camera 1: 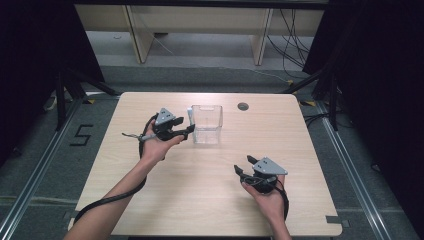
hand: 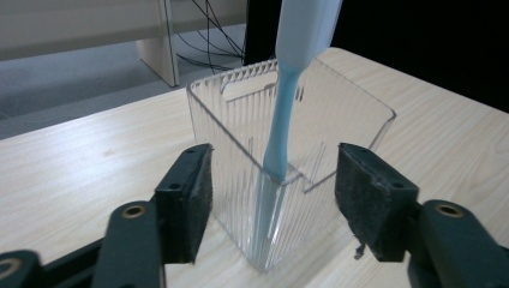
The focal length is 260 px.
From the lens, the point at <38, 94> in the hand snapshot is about 148.2 cm away.
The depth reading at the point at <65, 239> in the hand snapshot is 19.7 cm.
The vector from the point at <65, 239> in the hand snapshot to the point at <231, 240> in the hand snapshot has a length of 12.6 cm.
